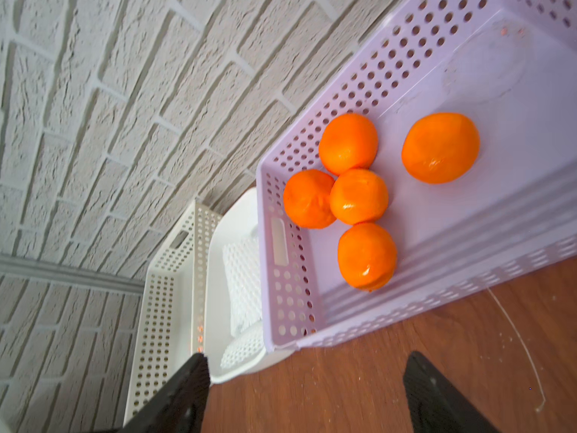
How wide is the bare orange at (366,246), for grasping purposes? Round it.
About 0.06 metres.
